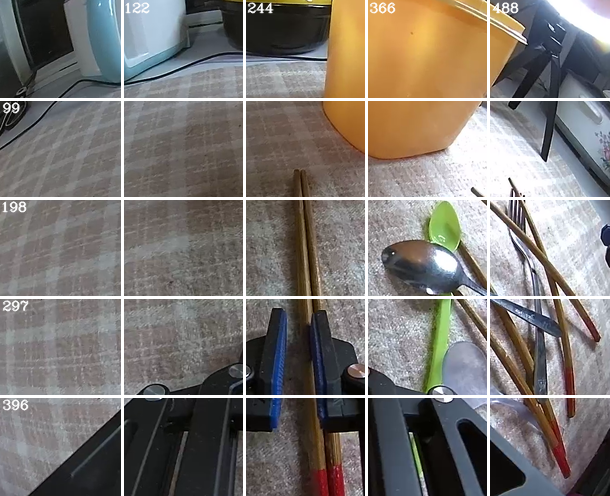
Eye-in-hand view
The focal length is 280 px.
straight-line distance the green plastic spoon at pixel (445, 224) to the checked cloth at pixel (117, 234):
21.5 centimeters
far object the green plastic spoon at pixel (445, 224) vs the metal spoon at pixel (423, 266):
the green plastic spoon
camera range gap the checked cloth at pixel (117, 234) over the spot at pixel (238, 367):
6.6 centimeters
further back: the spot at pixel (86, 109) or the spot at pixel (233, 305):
the spot at pixel (86, 109)
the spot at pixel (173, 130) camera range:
19.6 centimeters
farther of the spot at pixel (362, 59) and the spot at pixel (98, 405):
the spot at pixel (362, 59)
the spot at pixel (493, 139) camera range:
26.1 centimeters
